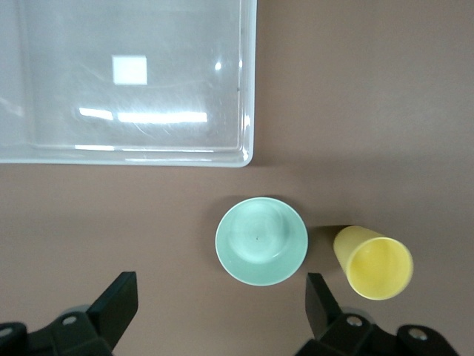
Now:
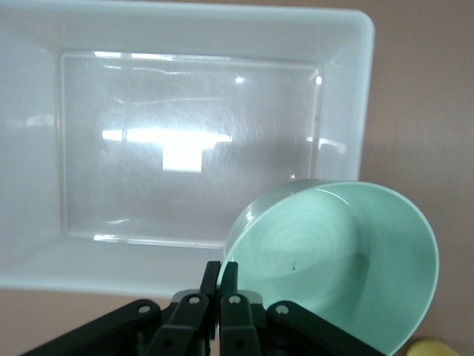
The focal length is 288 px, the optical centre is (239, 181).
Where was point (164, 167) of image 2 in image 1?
[114, 81]
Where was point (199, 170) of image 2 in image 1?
[144, 82]
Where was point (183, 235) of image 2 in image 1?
[133, 140]
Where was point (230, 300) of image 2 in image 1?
on the gripper
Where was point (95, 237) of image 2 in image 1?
[58, 146]
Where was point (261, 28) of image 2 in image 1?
out of view
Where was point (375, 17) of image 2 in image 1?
out of view
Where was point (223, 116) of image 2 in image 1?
[161, 32]
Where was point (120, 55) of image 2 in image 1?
out of view
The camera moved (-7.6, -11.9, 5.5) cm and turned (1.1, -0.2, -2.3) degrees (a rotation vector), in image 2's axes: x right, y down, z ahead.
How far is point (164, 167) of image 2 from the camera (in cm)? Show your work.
Same point in image 1: (114, 81)
Lens distortion: small
Corrected for the turn = (114, 81) rotated by (-1.1, 0.2, 2.3) degrees = (120, 82)
Parallax in y = 82 - 167 = -85 px
Pixels from centre = 82 - 181 = -99 px
Depth = (focal length * move down - pixels from centre * move ahead) / parallax = (288 * (-11.9) - (-99) * 5.5) / (-85) = (-3427.2 - (-544.5)) / (-85) = -2882.7 / (-85) = 33.9 cm
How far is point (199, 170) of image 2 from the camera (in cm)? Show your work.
Same point in image 1: (144, 82)
Lens distortion: small
Corrected for the turn = (144, 82) rotated by (-1.1, 0.2, 2.3) degrees = (150, 85)
Parallax in y = 85 - 170 = -85 px
Pixels from centre = 85 - 181 = -96 px
Depth = (focal length * move down - pixels from centre * move ahead) / parallax = (288 * (-11.9) - (-96) * 5.5) / (-85) = (-3427.2 - (-528)) / (-85) = -2899.2 / (-85) = 34.1 cm
